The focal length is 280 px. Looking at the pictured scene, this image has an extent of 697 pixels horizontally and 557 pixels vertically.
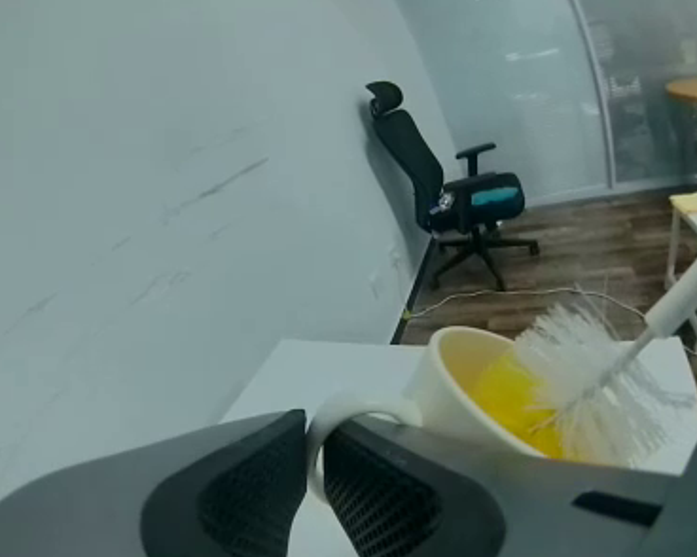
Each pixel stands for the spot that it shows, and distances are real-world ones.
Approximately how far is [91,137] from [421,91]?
2.08 meters

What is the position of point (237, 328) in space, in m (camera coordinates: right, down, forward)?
(-0.282, 0.131, 0.692)

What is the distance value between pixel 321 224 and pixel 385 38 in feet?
5.51

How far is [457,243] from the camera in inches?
75.01

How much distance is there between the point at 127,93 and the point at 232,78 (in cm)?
35.0

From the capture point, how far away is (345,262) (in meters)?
1.15

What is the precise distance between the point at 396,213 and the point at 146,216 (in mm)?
1357

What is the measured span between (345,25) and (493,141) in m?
1.30

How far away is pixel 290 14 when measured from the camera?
0.99 meters

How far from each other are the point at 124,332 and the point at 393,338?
1223 millimetres

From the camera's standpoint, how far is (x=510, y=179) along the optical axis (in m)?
1.47

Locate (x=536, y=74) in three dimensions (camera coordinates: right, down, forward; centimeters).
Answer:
(130.5, -134.4, 154.0)

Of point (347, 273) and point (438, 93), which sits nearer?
point (347, 273)

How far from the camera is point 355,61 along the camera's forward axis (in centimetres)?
144.5

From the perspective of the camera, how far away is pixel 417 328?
1543mm

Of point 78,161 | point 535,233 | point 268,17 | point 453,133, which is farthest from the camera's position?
point 453,133

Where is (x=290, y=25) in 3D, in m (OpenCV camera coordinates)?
(-0.215, -1.096, 0.978)

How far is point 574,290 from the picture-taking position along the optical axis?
1295 mm

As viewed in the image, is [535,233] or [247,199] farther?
[535,233]

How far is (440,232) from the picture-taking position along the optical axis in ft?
5.28

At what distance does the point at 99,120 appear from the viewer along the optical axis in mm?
416

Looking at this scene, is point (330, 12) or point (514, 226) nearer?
point (330, 12)

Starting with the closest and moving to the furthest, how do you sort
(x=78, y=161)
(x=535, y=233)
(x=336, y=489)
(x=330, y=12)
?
1. (x=336, y=489)
2. (x=78, y=161)
3. (x=330, y=12)
4. (x=535, y=233)
